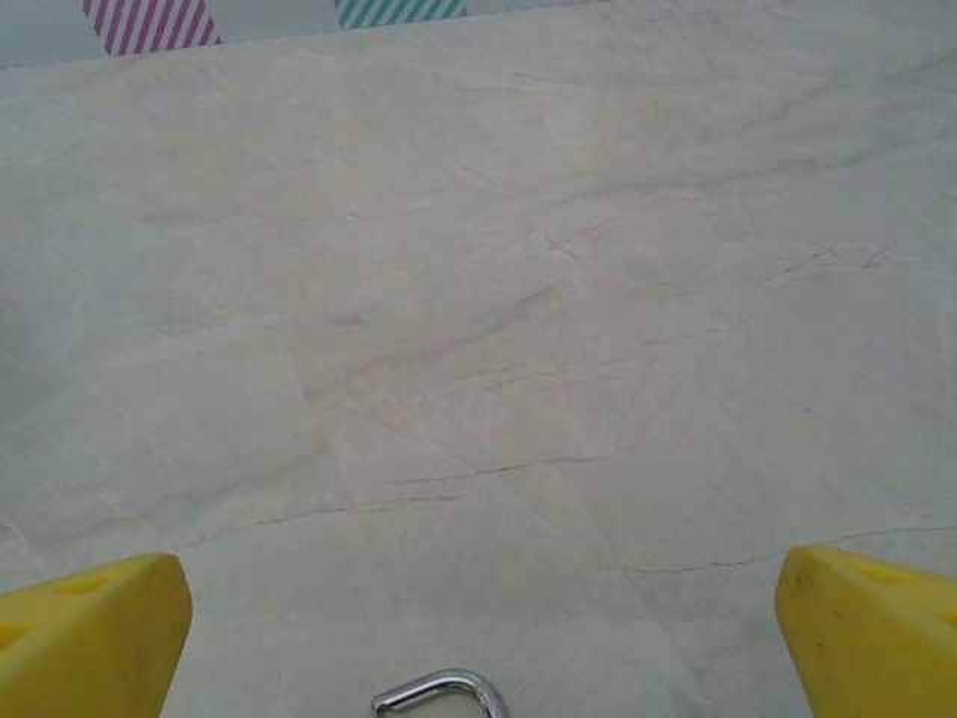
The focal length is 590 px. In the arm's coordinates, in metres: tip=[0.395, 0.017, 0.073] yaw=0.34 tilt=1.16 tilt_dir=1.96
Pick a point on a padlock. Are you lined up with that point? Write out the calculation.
Padlock: at (438, 688)
Where the gripper would land if lowered straight down: (505, 672)
Gap right in the picture ≈ -0.016 m
Gap up in the picture ≈ -0.004 m
Picture right, in the arm's axes = (cos(yaw), sin(yaw)) = (cos(0.34), sin(0.34)) = (0.943, 0.333)
Picture up, in the arm's axes = (-sin(yaw), cos(yaw)) = (-0.333, 0.943)
Move = gap right · picture right + gap up · picture up = -0.016 · (0.943, 0.333) + (-0.004) · (-0.333, 0.943) = (-0.014, -0.009) m
New position = tip + move = (0.395, 0.017) + (-0.014, -0.009) = (0.381, 0.008) m
Length of the move = √((-0.014)² + (-0.009)²) = 0.017 m
Lined up (within 0.02 m)? 0.017 < 0.02, so yes
